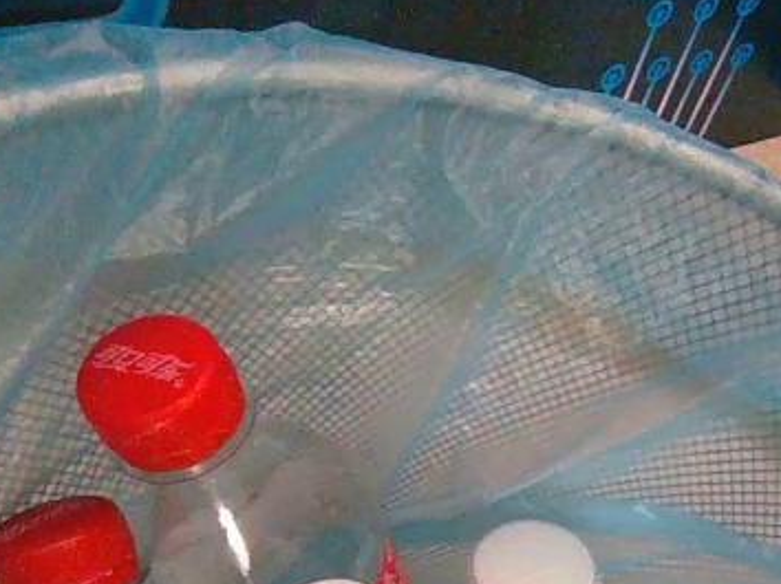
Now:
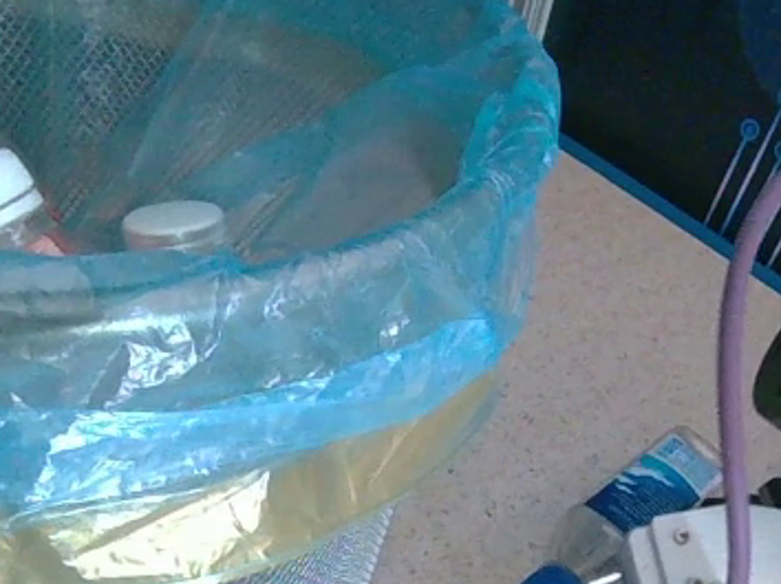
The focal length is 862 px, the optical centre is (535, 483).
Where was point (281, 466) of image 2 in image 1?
out of view
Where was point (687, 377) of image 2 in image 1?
out of view
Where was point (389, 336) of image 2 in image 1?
out of view
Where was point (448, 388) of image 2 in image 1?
out of view
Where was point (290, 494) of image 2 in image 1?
out of view
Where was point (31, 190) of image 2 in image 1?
out of view
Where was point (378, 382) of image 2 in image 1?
out of view
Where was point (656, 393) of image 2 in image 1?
out of view
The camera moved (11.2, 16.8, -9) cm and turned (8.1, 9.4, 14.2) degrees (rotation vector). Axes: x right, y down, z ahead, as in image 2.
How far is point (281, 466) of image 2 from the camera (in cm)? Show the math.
In image 1: out of view, so can't triangulate
Estimated depth ≈ 16.4 cm
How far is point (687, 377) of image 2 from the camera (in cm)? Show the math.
In image 1: out of view, so can't triangulate
Estimated depth ≈ 63.2 cm
